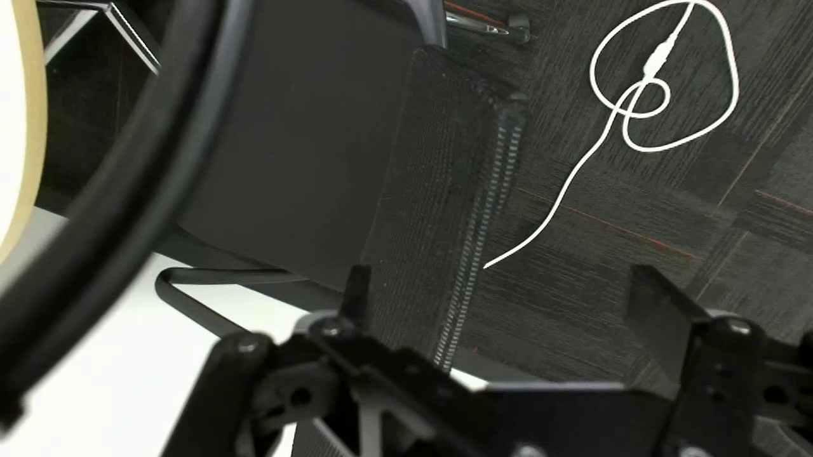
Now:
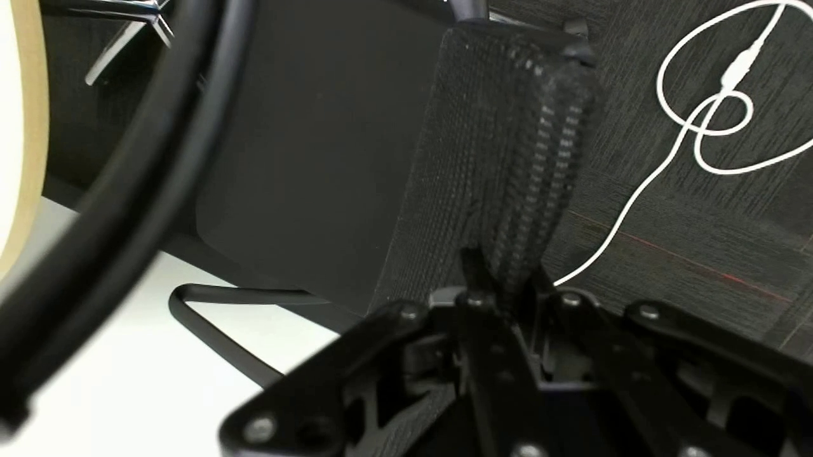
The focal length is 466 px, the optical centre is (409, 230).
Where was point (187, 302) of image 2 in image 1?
[173, 284]
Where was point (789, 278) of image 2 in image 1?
[702, 240]
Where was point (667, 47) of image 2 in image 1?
[597, 39]
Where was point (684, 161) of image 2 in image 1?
[614, 141]
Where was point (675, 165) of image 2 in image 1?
[607, 145]
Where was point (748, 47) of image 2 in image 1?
[665, 39]
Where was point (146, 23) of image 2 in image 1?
[98, 11]
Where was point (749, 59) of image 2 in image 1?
[665, 50]
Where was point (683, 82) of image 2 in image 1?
[612, 70]
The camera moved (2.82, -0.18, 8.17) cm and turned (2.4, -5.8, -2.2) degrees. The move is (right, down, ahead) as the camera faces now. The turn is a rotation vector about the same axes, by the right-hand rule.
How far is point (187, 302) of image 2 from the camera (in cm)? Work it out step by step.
In image 1: (173, 284)
Lens distortion: small
Corrected for the turn = (173, 284) rotated by (-2.4, 5.8, 2.2) degrees = (226, 293)
Shift in x = 226 − 187 = 39 px
Pixels from centre = 226 − 409 = -183 px
Depth = (focal length × move right − pixels from centre × move ahead) ÷ shift = (466 × 2.82 − (-183) × 8.17) ÷ 39 = (1314.12 − (-1495.11)) ÷ 39 = 2809.23 ÷ 39 = 72.0 cm
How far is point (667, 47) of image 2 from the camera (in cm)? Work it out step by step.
In image 1: (597, 39)
Lens distortion: small
Corrected for the turn = (597, 39) rotated by (-2.4, 5.8, 2.2) degrees = (658, 61)
Shift in y = 61 − 47 = 14 px
Pixels from centre = 61 − 230 = -169 px
Depth = (focal length × move down − pixels from centre × move ahead) ÷ shift = (466 × (-0.18) − (-169) × 8.17) ÷ 14 = (-83.88 − (-1380.73)) ÷ 14 = 1296.85 ÷ 14 = 92.6 cm
